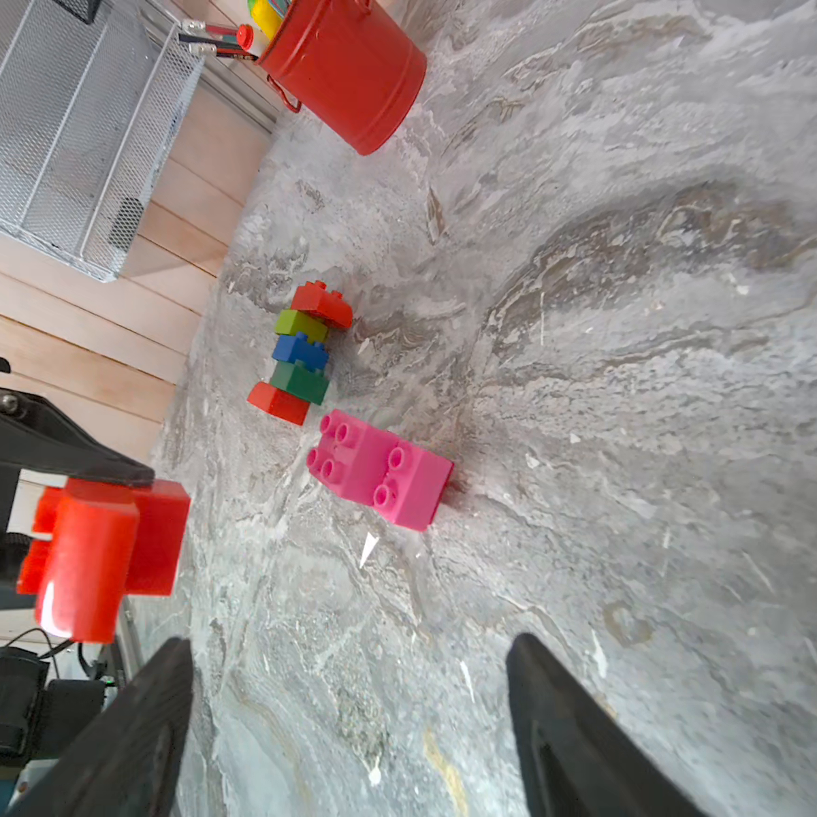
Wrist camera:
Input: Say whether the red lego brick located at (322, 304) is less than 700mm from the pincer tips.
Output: Yes
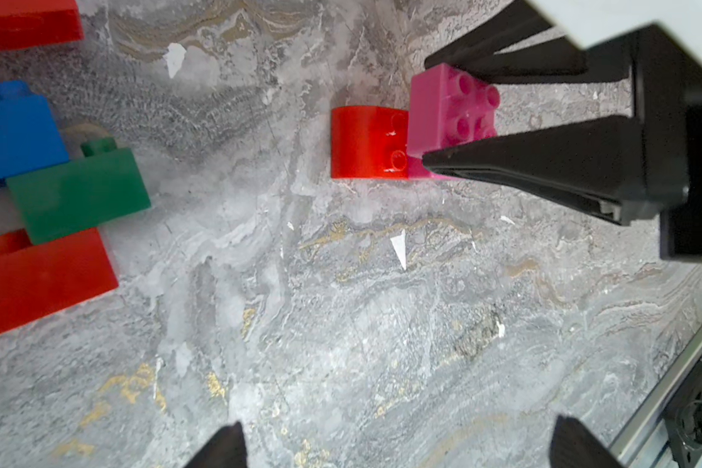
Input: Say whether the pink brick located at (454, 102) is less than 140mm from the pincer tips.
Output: Yes
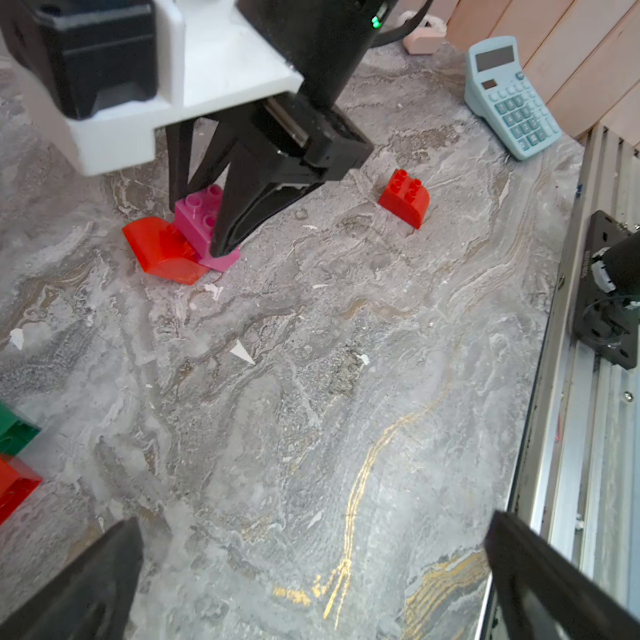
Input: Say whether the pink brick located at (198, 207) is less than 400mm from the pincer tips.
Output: Yes
